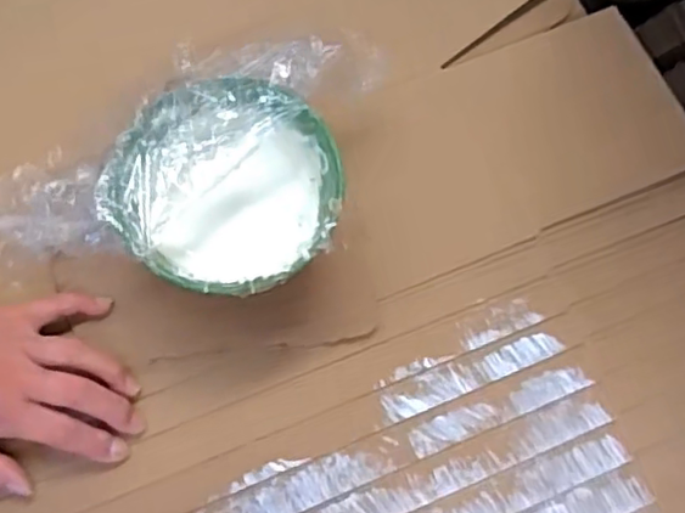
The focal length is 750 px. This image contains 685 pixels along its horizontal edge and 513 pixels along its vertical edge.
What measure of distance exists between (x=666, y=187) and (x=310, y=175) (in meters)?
0.251

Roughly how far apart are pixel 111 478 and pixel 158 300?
11.4 centimetres

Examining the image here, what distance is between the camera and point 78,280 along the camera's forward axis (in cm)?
47.0

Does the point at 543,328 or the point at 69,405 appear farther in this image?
the point at 543,328

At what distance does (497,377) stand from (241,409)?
164 millimetres

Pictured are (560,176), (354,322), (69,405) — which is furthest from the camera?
(560,176)

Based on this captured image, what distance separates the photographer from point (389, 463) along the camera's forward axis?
0.483 metres

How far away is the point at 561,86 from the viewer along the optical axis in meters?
0.565

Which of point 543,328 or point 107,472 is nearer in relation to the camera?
point 107,472

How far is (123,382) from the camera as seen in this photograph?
1.481ft

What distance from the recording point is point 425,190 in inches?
20.66

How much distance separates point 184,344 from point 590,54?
35.7 centimetres

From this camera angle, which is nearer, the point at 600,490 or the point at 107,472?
the point at 107,472

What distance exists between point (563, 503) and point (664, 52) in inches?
15.50

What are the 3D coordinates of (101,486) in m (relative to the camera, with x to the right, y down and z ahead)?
(-0.151, 0.143, 0.454)

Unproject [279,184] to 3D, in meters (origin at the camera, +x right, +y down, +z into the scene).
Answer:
(-0.042, -0.045, 0.470)

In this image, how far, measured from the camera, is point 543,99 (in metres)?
0.559

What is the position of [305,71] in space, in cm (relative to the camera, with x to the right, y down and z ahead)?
(-2.4, -10.9, 44.3)

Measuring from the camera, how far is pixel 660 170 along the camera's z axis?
551 millimetres

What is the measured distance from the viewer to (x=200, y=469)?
0.463 metres

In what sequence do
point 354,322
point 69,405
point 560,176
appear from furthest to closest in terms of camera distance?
point 560,176 → point 354,322 → point 69,405

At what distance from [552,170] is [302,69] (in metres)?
0.201

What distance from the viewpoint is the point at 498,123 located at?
1.796 feet
